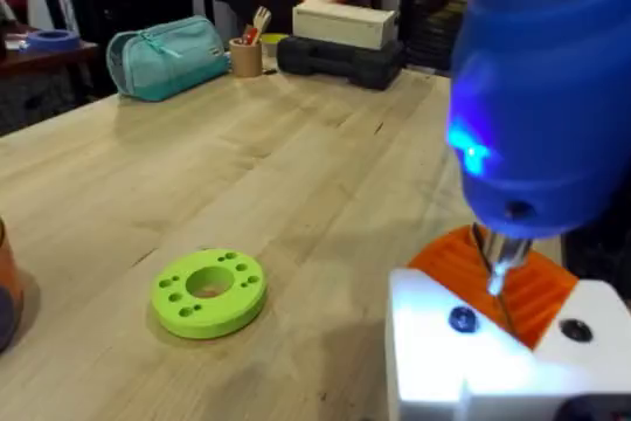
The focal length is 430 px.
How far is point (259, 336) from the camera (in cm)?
33.4
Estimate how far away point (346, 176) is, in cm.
54.8
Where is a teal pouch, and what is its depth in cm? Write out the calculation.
Position in the image: (165, 57)
Edge pixels: (159, 25), (174, 94)
Size in pixels = √((174 − 159)² + (94 − 25)²) = 71 px
Real size ≈ 11.4 cm
Depth = focal length × real size ÷ size in pixels = 430 × 11.4 ÷ 71 = 69.0 cm
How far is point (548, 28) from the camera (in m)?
0.07
